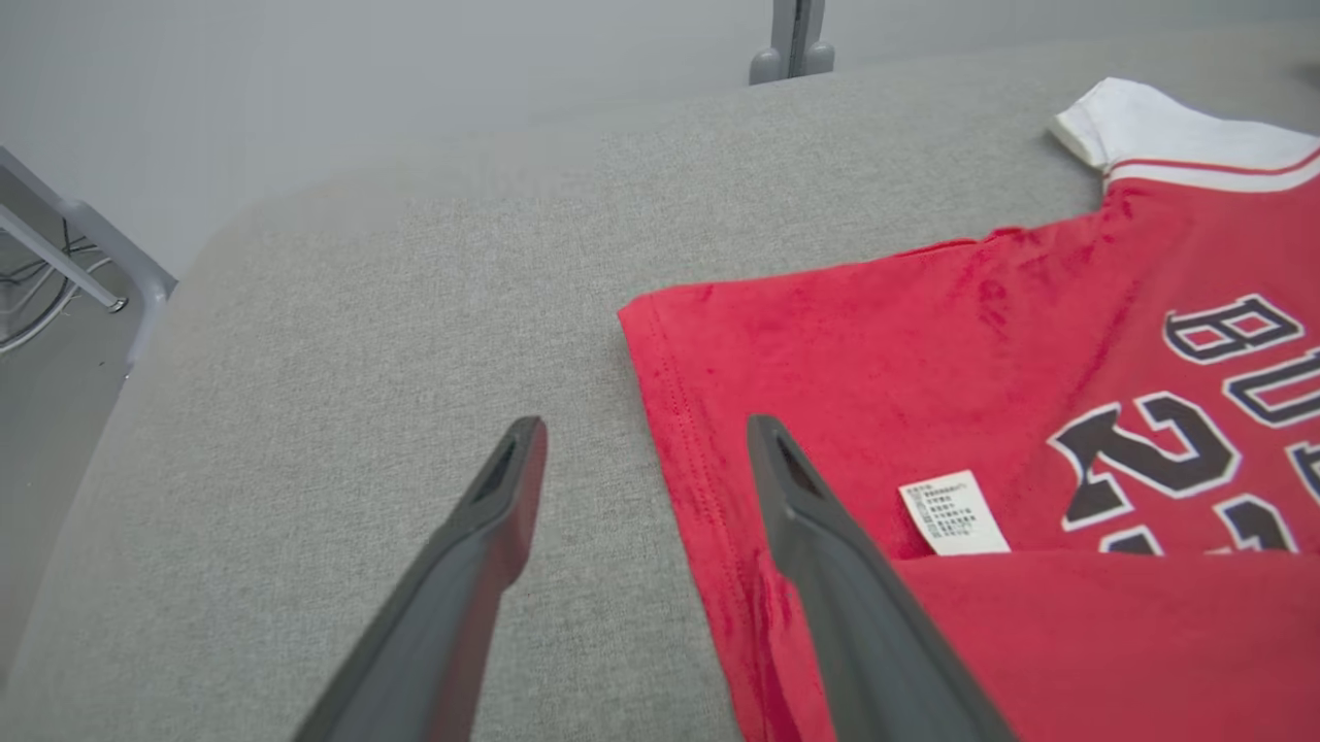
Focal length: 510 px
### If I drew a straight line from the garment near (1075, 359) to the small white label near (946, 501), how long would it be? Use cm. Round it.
Just about 9 cm.

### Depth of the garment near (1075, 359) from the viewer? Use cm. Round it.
About 20 cm from the camera.

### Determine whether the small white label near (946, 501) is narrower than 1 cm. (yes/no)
no

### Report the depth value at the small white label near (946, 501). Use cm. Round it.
Approximately 18 cm.

